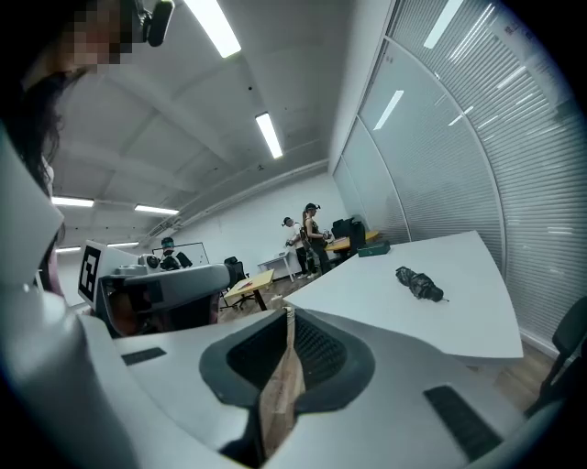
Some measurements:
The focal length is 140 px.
The distance from the camera to pixel 256,272 is 12.3 ft.
Of pixel 258,256 and pixel 387,189, the one nearer the lens is pixel 387,189.
In camera coordinates, pixel 193,206 has a depth of 12.9 ft.
Between pixel 236,122 and pixel 284,273, the greater distance from the camera belongs to pixel 284,273.
From the lens, pixel 265,114 is about 5.0 ft away.
The vector from pixel 258,256 to pixel 284,273 has a length of 2.9 ft.
The Euclidean distance from pixel 256,272 to pixel 265,114 measures 11.7 ft.
